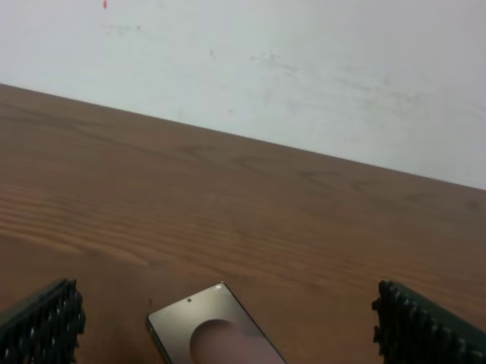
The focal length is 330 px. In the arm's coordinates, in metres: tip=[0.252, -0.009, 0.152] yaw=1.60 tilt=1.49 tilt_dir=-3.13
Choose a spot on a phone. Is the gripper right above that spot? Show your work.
Phone: at (205, 330)
Where the gripper would land: below the picture
Error right in the picture ≈ 0.013 m
Error up in the picture ≈ 0.097 m
Picture right, in the arm's axes = (cos(yaw), sin(yaw)) = (cos(1.60), sin(1.60)) = (-0.029, 1.000)
Picture up, in the arm's axes = (-sin(yaw), cos(yaw)) = (-1.000, -0.029)
Move = error right * picture right + error up * picture up = 0.013 * (-0.029, 1.000) + 0.097 * (-1.000, -0.029) = (-0.097, 0.010) m
Goal = tip + move = (0.252, -0.009) + (-0.097, 0.010) = (0.155, 0.001) m
Distance to move = sqrt((-0.097)^2 + 0.010^2) = 0.098 m
Lined up (within 0.02 m)? 0.098 >= 0.02, so no
